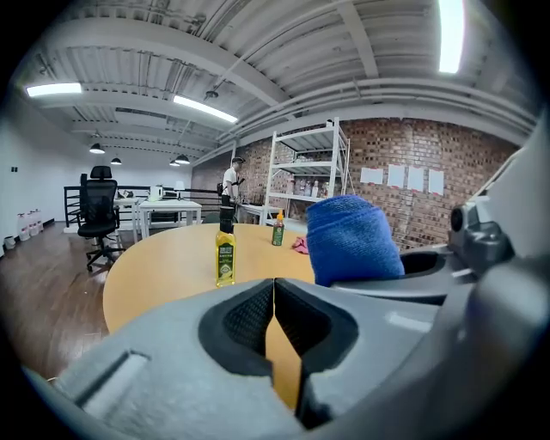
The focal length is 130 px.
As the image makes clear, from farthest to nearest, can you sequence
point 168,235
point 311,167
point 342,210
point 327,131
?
point 311,167
point 327,131
point 168,235
point 342,210

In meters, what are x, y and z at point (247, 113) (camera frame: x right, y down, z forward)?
(-0.676, -2.538, 2.658)

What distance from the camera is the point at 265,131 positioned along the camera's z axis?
2847mm

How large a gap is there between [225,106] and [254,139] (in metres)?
1.089

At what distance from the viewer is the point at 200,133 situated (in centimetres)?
339.8

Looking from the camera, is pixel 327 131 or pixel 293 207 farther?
pixel 293 207

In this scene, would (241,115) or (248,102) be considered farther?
(241,115)

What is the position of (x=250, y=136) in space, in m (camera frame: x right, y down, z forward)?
(-0.663, -2.203, 3.209)

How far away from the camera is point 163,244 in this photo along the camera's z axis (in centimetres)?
45.8

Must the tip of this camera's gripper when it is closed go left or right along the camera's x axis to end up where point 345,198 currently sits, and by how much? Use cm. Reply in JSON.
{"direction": "right", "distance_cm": 5.6}

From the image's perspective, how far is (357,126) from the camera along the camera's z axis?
5.098 ft

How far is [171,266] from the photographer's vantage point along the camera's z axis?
0.334 meters

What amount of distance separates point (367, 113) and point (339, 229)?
2.454 metres

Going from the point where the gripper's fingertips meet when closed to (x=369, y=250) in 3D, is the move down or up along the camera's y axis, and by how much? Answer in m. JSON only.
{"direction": "up", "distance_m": 0.027}

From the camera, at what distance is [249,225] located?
98.2cm

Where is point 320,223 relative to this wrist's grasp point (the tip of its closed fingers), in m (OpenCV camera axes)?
(0.033, -0.047, 0.002)

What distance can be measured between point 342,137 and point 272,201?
1.760 meters

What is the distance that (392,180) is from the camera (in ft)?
4.376

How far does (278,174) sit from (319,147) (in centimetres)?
98.6

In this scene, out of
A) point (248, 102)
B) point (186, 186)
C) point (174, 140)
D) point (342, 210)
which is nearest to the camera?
point (342, 210)

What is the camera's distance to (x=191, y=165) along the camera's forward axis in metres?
5.322

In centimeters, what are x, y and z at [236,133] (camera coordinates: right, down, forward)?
(-100.4, -219.5, 303.5)

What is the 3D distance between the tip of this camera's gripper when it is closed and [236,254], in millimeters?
432

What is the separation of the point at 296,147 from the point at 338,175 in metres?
0.896

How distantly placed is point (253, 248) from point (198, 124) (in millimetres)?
4254

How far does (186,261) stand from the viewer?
1.263ft

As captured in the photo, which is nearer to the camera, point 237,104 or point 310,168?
point 310,168
